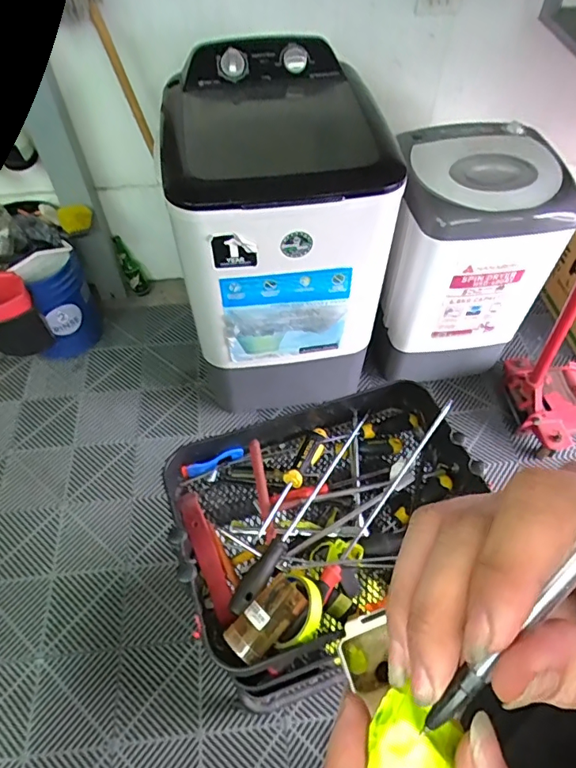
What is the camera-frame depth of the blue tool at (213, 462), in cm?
77.0
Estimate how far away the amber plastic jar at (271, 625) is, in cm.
60.1
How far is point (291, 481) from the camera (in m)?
0.729
